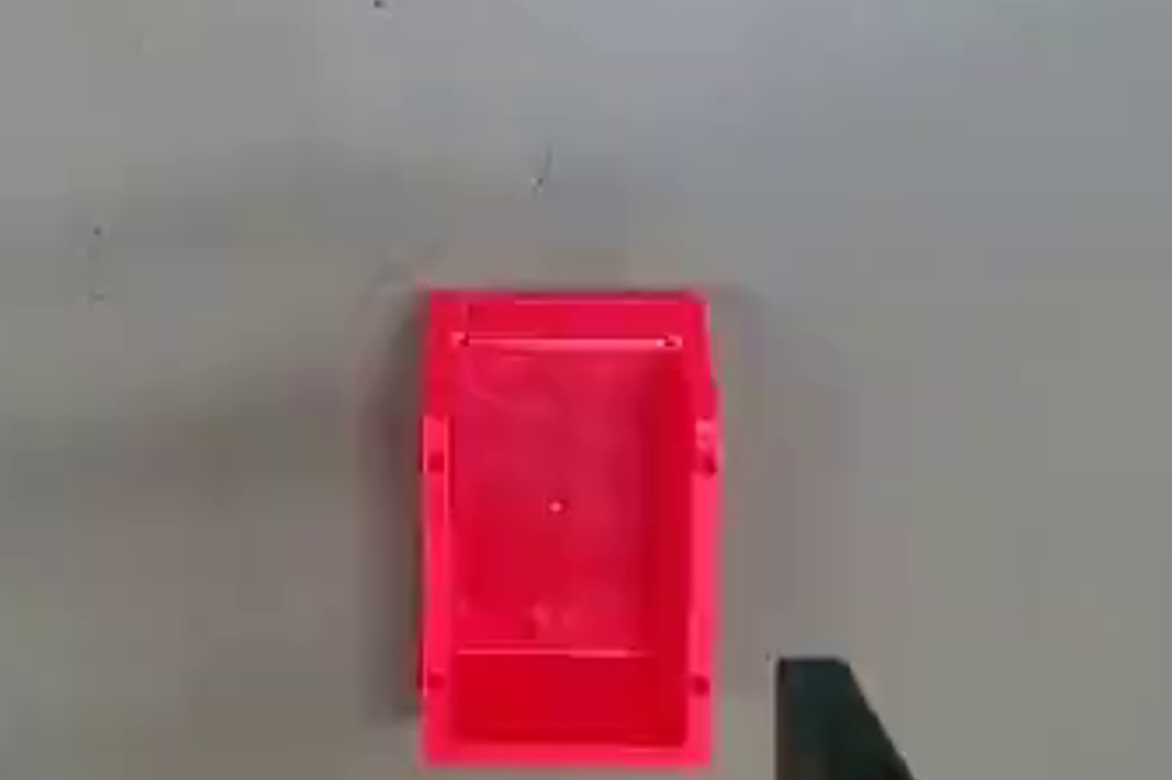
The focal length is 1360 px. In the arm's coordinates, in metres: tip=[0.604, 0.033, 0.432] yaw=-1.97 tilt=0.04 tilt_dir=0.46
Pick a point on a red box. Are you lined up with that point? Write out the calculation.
Red box: at (565, 529)
Where the gripper would land: (473, 235)
Gap right in the picture ≈ 0.038 m
Gap up in the picture ≈ -0.126 m
Picture right, in the arm's axes = (cos(yaw), sin(yaw)) = (cos(-1.97), sin(-1.97)) = (-0.389, -0.921)
Picture up, in the arm's axes = (-sin(yaw), cos(yaw)) = (0.921, -0.389)
Move = gap right × picture right + gap up × picture up = 0.038 × (-0.389, -0.921) + (-0.126) × (0.921, -0.389) = (-0.131, 0.014) m
New position = tip + move = (0.604, 0.033) + (-0.131, 0.014) = (0.473, 0.047) m
Distance to move = √((-0.131)² + 0.014²) = 0.132 m
Lined up (within 0.02 m)? 0.132 ≥ 0.02, so no
